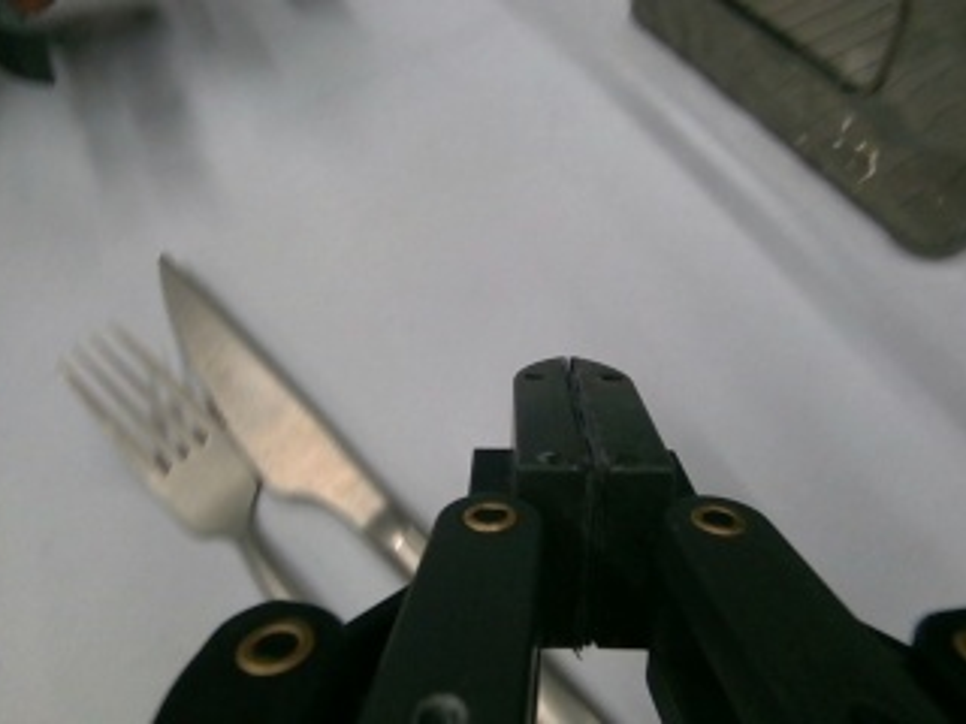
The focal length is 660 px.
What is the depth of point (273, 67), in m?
0.270
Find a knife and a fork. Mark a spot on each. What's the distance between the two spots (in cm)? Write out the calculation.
Knife: at (312, 472), depth ≈ 16.7 cm
Fork: at (170, 435), depth ≈ 18.3 cm
Difference in the image plane ≈ 4.5 cm
Depth difference = 18.3 - 16.7 = 1.6 cm
Total distance = sqrt(difference in the image plane^2 + depth difference^2) = sqrt(4.5^2 + 1.6^2) = 4.8 cm
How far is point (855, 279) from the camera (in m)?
0.174
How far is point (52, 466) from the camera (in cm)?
18.5
